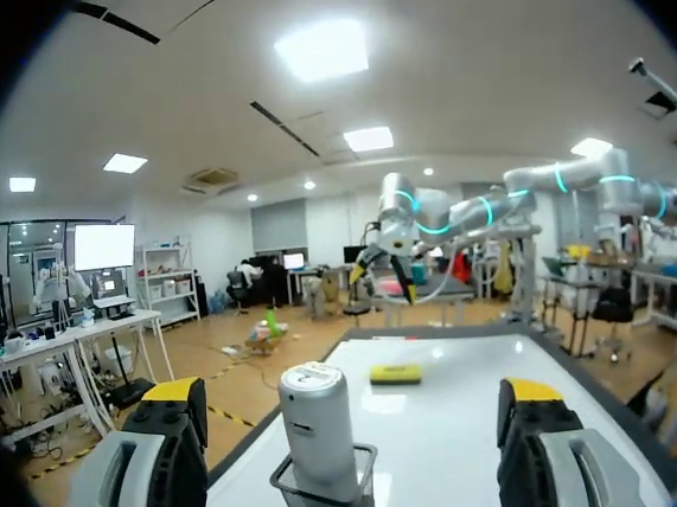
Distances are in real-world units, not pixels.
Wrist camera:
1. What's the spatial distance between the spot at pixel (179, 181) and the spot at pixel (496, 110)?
around 4.88 m
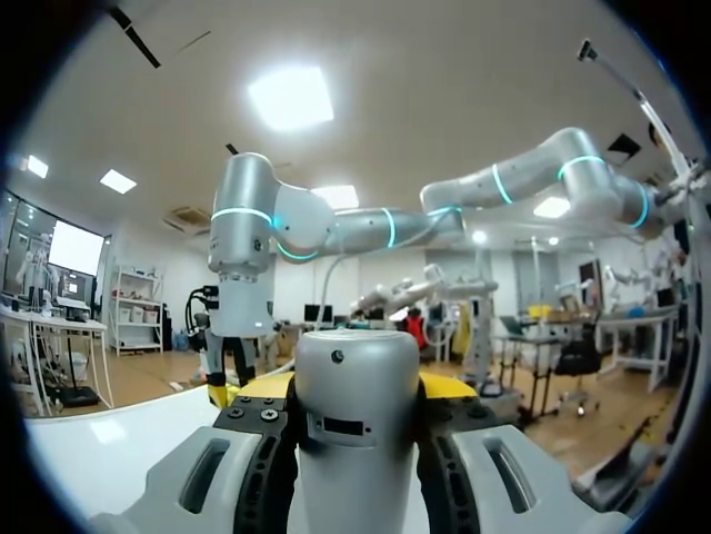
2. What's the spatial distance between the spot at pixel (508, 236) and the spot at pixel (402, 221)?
around 4.90 m
